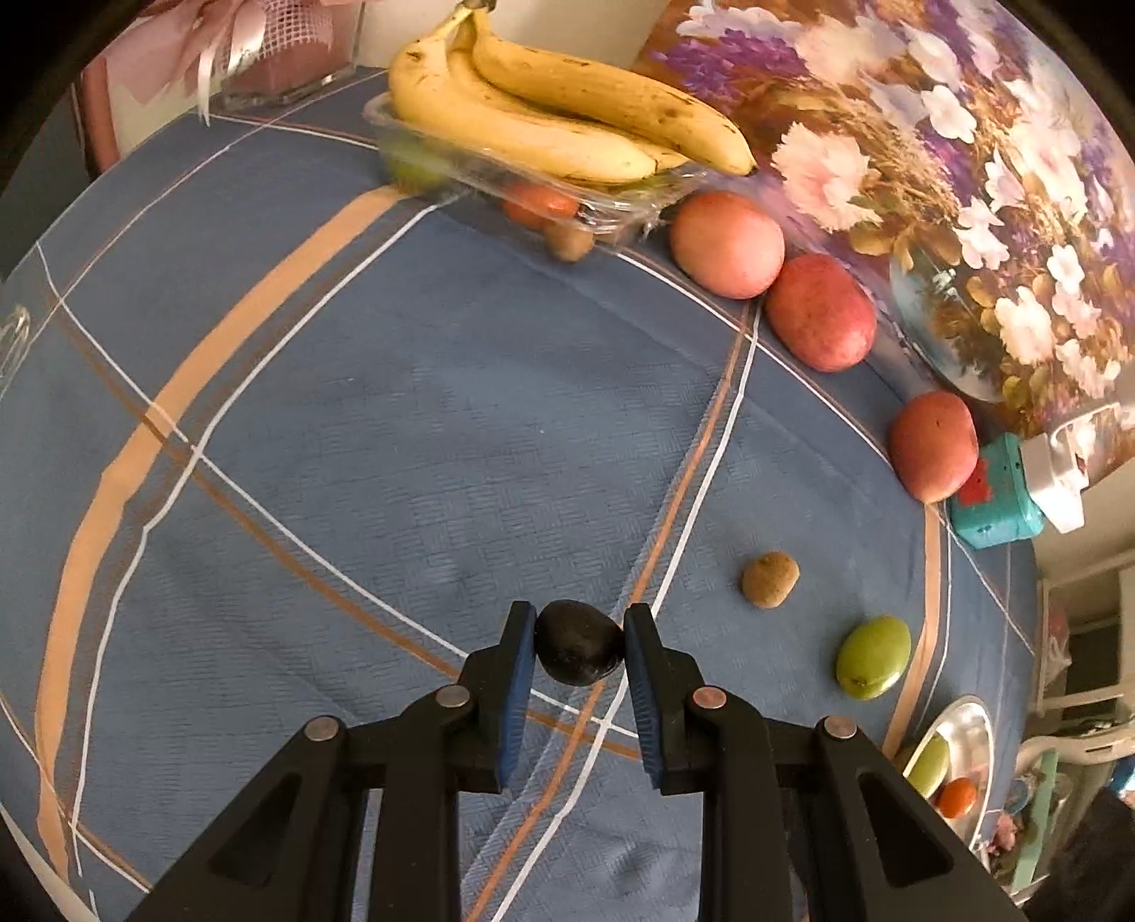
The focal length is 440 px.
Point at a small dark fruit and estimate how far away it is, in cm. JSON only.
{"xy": [577, 638], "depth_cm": 10.7}
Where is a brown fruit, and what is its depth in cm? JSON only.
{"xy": [931, 440], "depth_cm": 21.1}
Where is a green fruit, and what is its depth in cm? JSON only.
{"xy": [872, 657], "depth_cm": 16.5}
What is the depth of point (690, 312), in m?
0.220
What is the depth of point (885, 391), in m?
0.277
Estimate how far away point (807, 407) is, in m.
0.228
